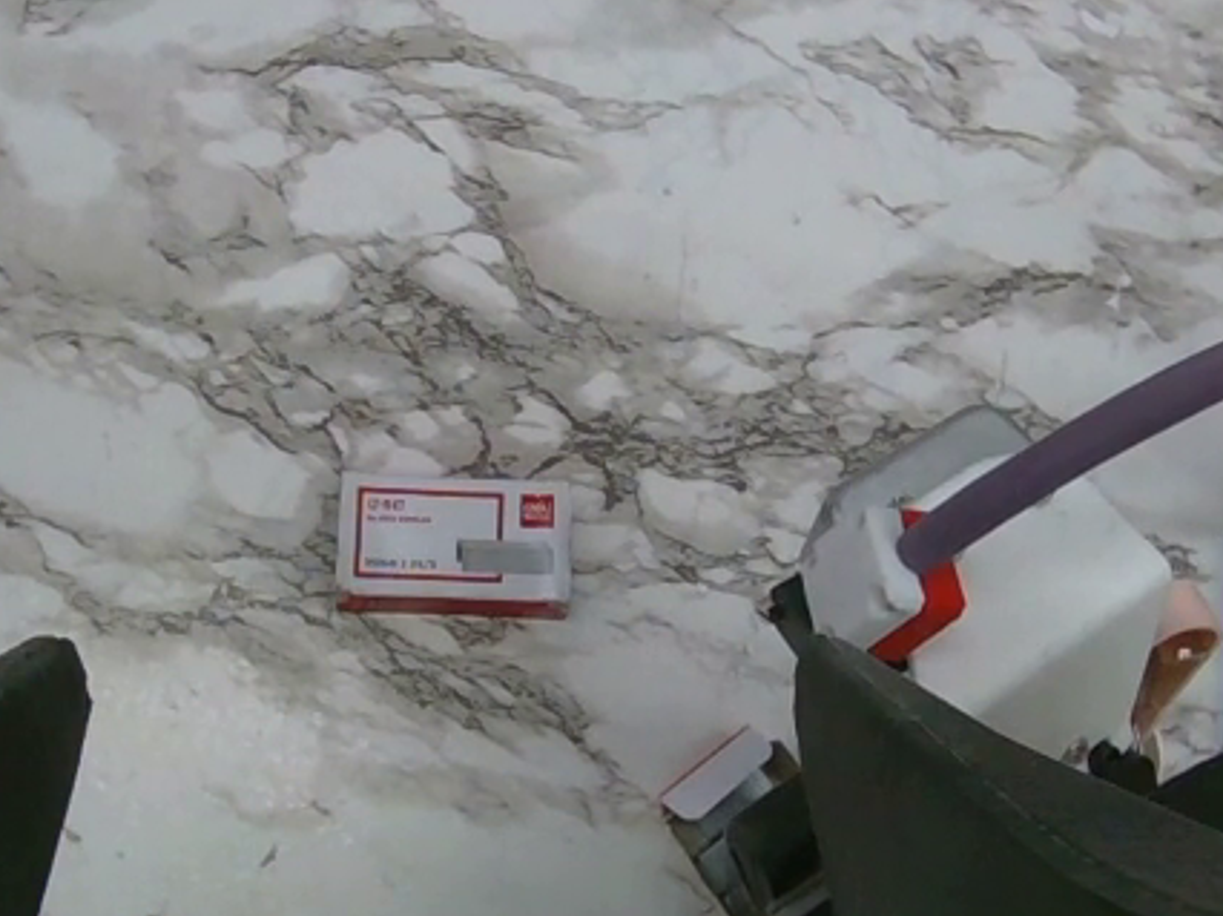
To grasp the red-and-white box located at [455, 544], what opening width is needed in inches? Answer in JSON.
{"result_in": 1.5}
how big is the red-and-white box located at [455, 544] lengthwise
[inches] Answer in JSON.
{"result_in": 2.6}
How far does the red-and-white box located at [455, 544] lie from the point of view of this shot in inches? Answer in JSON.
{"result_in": 14.3}
